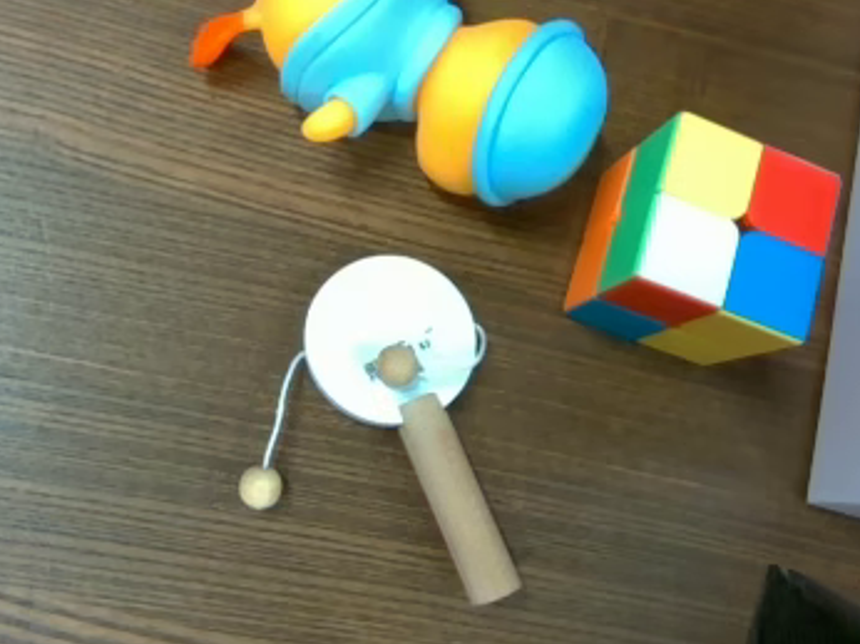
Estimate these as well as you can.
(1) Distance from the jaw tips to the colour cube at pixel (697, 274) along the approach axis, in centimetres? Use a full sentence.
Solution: The forward distance from the fingertips along the gripper's axis to the colour cube at pixel (697, 274) is 12.2 centimetres.
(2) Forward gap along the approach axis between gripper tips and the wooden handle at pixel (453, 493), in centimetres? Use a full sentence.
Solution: In the gripper's forward direction, the gap from the tips to the wooden handle at pixel (453, 493) measures 10.8 centimetres.
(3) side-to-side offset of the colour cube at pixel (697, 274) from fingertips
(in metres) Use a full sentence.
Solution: The lateral offset of the colour cube at pixel (697, 274) from the gripper fingertips is 0.085 metres right.
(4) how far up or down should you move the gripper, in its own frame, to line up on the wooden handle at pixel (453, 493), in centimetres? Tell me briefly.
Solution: Shift 6.7 centimetres down.
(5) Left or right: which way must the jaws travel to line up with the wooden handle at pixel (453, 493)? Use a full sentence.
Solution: To reach the wooden handle at pixel (453, 493), the hand has to go right.
